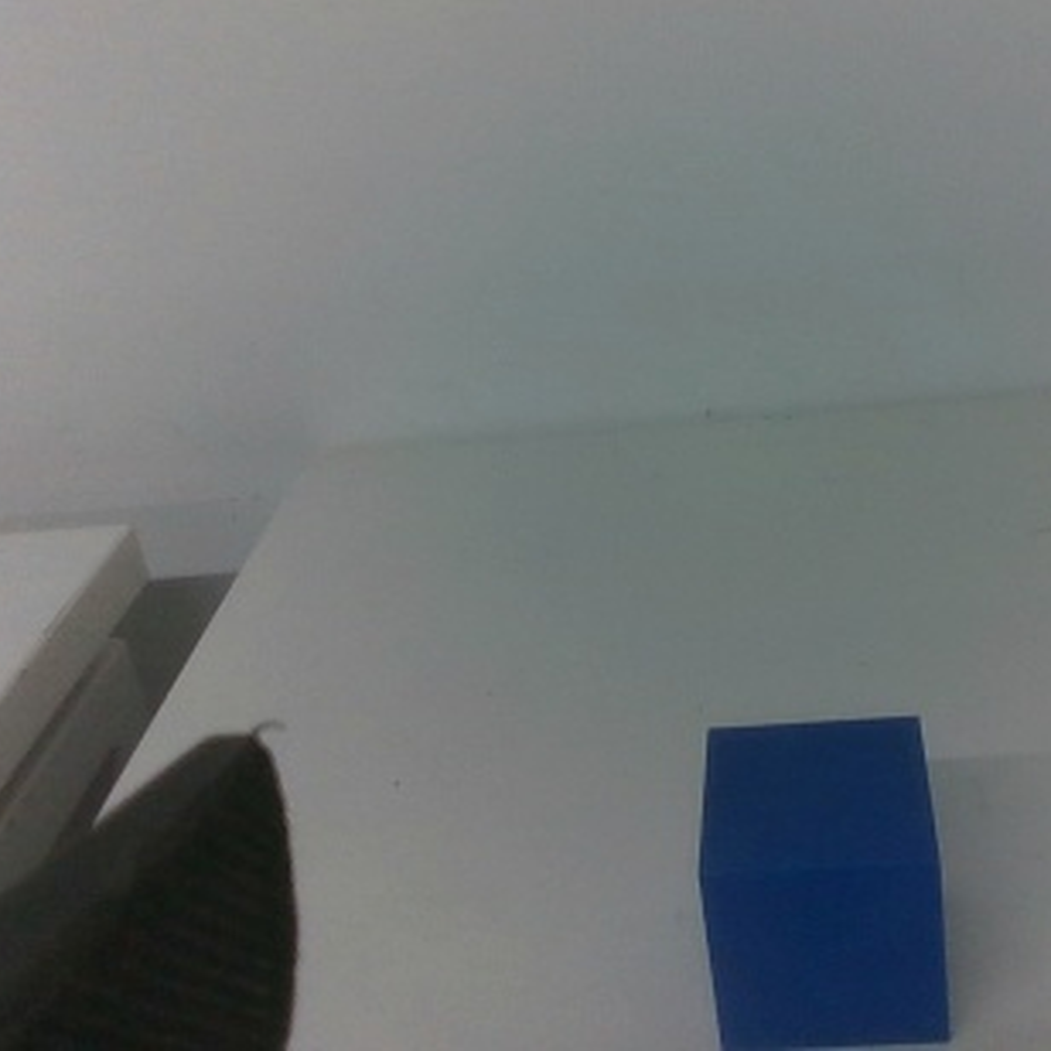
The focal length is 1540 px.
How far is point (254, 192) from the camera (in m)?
0.595
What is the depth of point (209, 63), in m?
0.573
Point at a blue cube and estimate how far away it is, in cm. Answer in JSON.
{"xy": [820, 830], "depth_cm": 31.7}
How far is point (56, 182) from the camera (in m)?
0.595
